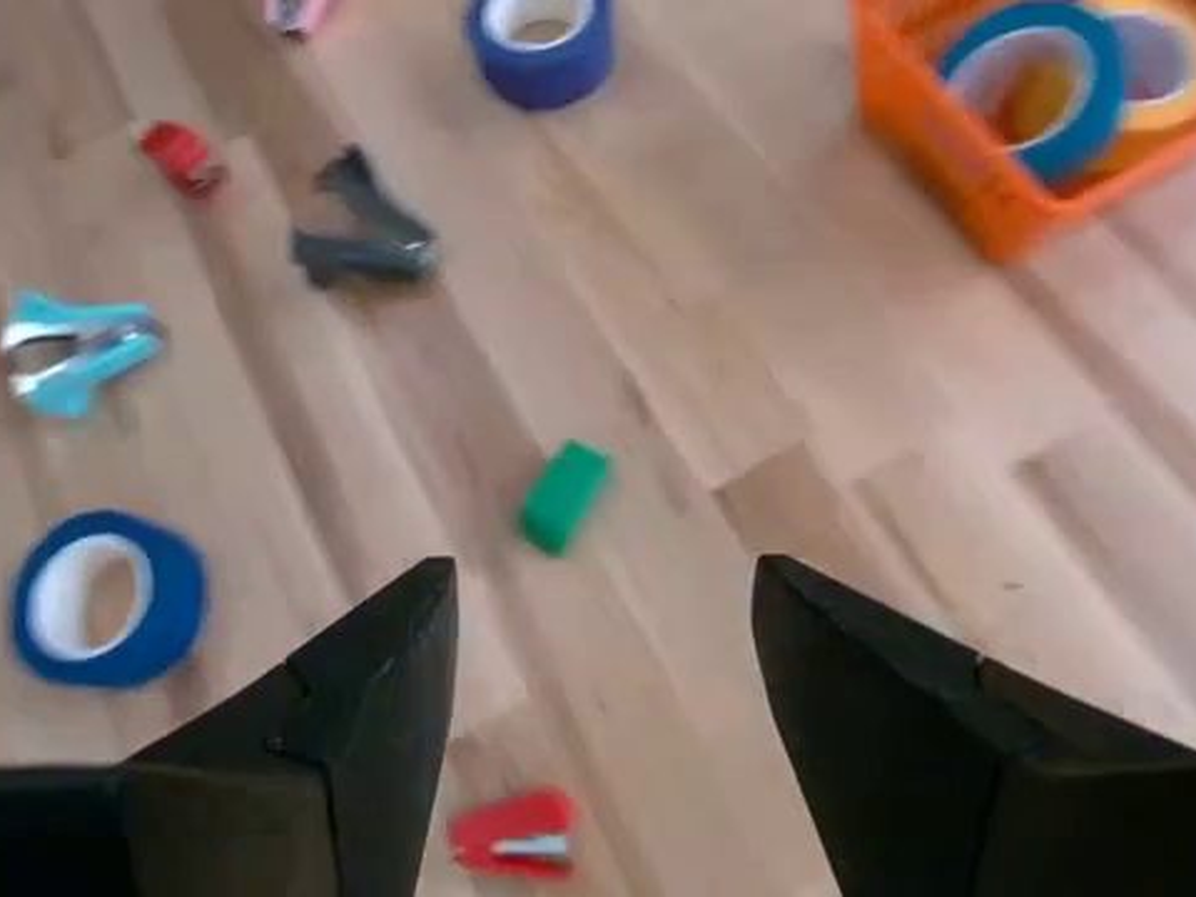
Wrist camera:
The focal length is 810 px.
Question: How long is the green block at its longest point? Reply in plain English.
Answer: At full length, the green block measures close to 0.039 m.

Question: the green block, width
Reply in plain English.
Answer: Side to side, the width of the green block is about 0.022 m.

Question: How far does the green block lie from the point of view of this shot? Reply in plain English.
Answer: The green block appears at a camera distance of 0.274 m.

